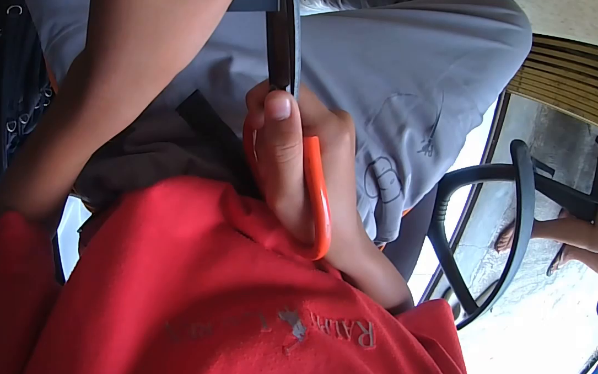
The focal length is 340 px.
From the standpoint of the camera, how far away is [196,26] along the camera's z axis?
11.9cm

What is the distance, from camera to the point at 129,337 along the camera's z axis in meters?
0.146

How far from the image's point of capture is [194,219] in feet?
0.758

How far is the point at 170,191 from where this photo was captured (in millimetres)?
212

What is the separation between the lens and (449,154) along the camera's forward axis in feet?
1.171

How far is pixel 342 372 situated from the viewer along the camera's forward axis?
0.636ft

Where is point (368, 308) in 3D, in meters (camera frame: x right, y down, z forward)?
(0.059, 0.097, 0.259)

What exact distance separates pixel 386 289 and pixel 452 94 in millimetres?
215

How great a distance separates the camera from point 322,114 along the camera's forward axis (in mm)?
192

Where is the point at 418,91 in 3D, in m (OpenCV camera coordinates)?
(0.129, -0.100, 0.333)

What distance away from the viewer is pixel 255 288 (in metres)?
0.232

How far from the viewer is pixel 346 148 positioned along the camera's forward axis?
0.201 metres

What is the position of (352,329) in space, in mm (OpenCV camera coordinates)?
(43, 105, 235)
